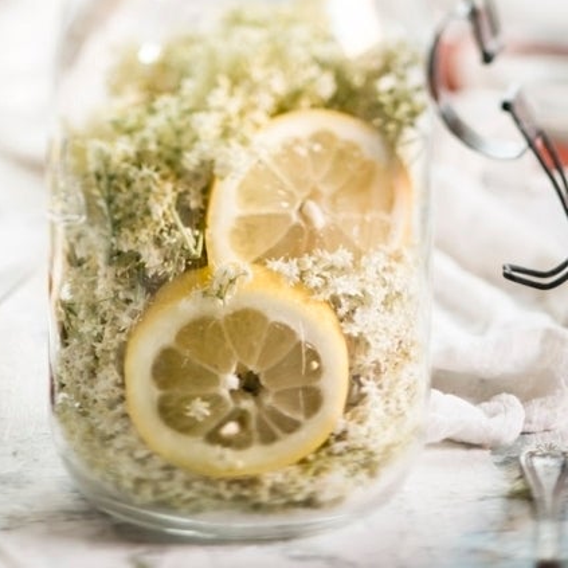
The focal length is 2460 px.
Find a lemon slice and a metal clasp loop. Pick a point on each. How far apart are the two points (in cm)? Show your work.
Lemon slice: at (235, 373), depth ≈ 63.5 cm
Metal clasp loop: at (489, 51), depth ≈ 71.8 cm
Gap across the image ≈ 11.5 cm
Depth gap = 71.8 - 63.5 = 8.3 cm
Distance = sqrt(gap across the image^2 + depth gap^2) = sqrt(11.5^2 + 8.3^2) = 14.2 cm
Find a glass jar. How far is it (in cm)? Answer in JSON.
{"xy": [242, 192], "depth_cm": 64.3}
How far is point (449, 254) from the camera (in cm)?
79.6
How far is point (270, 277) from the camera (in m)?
0.640
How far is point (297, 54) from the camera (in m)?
0.669
